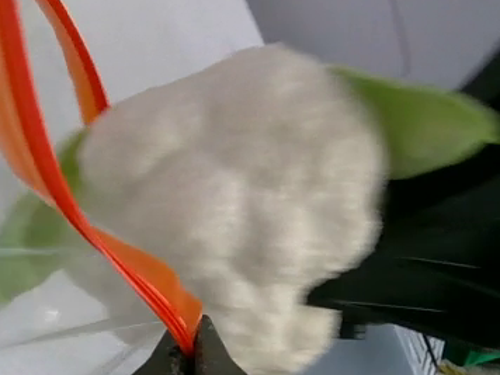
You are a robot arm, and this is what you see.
<question>How much distance lies between the leaf seen at (433, 127) and the cauliflower seen at (242, 172), point to point?</question>
<answer>5.8 centimetres</answer>
<question>Does the cauliflower seen at (242, 172) stretch wider than 20 centimetres? True or false?</question>
<answer>false</answer>
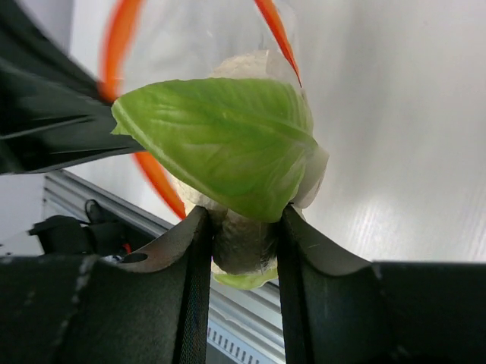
<question>Does the leaf seen at (233, 138) stretch wider than 6 centimetres? True or false?</question>
<answer>false</answer>
